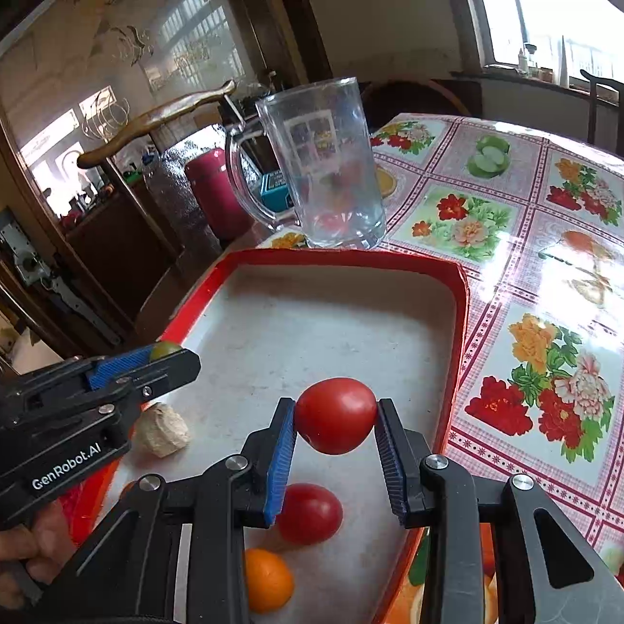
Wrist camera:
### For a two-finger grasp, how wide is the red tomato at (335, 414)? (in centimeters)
3.0 cm

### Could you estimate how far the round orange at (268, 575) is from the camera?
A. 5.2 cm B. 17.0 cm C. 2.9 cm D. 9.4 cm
D. 9.4 cm

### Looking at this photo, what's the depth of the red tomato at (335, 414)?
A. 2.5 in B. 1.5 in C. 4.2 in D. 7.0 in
C. 4.2 in

